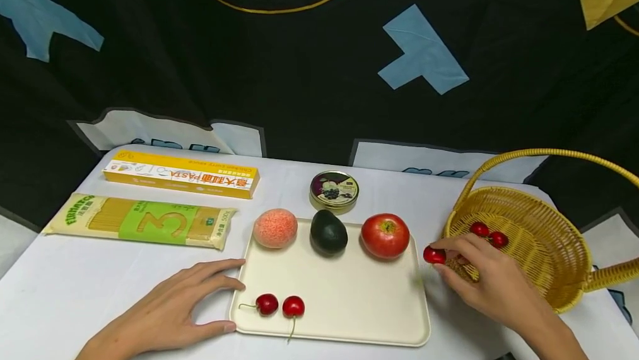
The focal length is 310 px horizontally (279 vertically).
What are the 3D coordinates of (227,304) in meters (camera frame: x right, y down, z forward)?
(-0.138, 0.209, 0.481)

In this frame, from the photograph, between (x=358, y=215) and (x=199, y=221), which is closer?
(x=199, y=221)

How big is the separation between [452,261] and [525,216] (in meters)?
0.267

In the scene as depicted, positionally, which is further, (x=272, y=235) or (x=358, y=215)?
(x=358, y=215)

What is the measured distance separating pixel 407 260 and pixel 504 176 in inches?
14.28

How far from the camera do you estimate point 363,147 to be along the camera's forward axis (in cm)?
65.3

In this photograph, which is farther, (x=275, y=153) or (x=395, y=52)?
(x=275, y=153)

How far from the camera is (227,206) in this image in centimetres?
58.5

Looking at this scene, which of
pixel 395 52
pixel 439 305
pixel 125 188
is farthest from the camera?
pixel 125 188

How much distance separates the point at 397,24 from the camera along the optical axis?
1.370ft

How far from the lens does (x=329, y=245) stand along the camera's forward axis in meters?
0.526

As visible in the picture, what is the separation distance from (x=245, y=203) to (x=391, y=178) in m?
0.326

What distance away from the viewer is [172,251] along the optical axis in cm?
51.7

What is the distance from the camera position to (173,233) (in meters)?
0.527

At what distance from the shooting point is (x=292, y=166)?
0.710 metres

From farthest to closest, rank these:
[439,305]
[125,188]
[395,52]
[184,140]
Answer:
1. [184,140]
2. [125,188]
3. [439,305]
4. [395,52]

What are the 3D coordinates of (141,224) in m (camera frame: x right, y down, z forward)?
(-0.299, 0.082, 0.529)

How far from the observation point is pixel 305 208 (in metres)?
0.611

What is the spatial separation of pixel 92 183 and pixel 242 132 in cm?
29.8

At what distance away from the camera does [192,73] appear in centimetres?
48.9

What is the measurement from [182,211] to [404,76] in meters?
0.462

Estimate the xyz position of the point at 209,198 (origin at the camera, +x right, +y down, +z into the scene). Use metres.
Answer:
(-0.207, 0.038, 0.588)

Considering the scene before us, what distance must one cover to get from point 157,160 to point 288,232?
322mm
